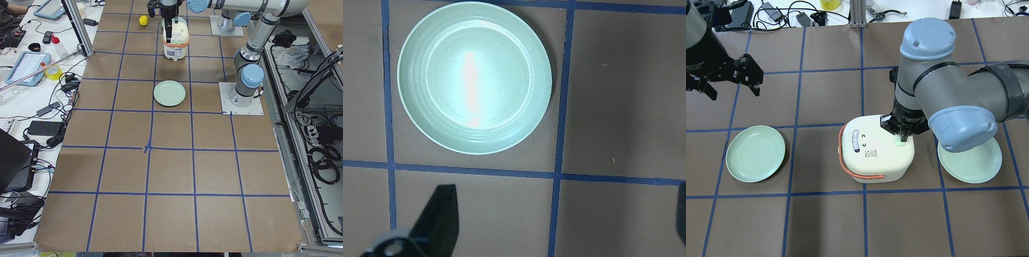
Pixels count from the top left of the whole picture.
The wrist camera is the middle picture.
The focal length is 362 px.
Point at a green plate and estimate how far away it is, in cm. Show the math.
Position in the image: (475, 77)
Edges: (399, 60), (550, 96)
Size in pixels = sqrt((550 - 399)**2 + (96 - 60)**2) = 155 px
Actual size ~ 20.6 cm
Distance from the camera = focal length * actual size / size in pixels = 362 * 20.6 / 155 = 48.1 cm
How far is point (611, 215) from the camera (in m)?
0.522
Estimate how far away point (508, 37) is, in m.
0.477
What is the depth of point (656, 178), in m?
0.511
